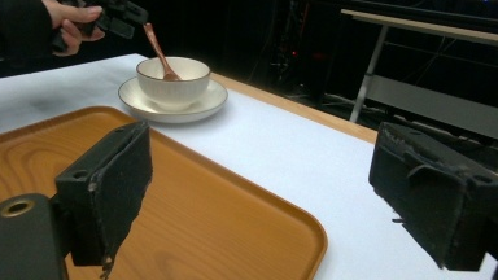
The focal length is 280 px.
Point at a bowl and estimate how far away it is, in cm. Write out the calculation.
Location: (173, 93)
Edges: (139, 84), (208, 84)
Size in the image = 208 - 139 = 69 px
Actual size ≈ 10.3 cm
Distance from the camera = focal length × actual size / size in the image = 280 × 10.3 / 69 = 41.8 cm
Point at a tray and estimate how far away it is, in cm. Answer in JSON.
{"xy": [217, 231], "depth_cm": 26.7}
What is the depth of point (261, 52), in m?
1.687
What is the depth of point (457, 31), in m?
0.992
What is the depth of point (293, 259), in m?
0.248
